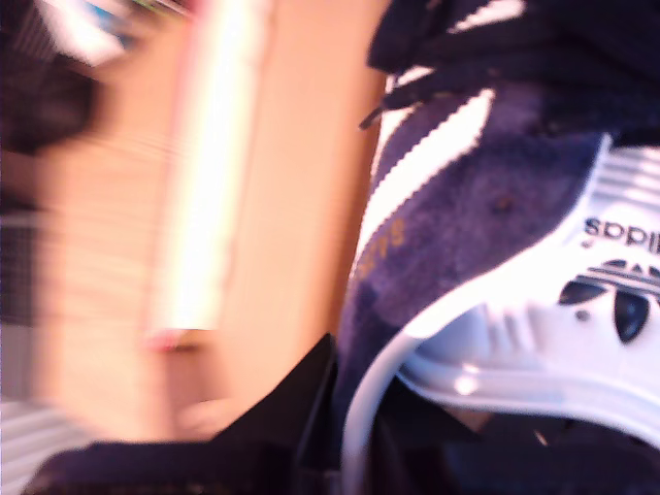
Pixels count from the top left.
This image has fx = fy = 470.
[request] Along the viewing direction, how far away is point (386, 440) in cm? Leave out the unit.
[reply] 8.2
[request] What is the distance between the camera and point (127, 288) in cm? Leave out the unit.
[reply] 44.7
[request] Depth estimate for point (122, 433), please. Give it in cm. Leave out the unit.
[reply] 45.0
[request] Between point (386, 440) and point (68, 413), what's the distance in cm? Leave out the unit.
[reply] 52.8
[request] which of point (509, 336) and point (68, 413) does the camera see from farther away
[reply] point (68, 413)
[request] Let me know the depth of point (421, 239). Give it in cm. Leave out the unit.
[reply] 7.8
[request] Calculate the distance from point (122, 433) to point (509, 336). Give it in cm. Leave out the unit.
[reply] 46.1
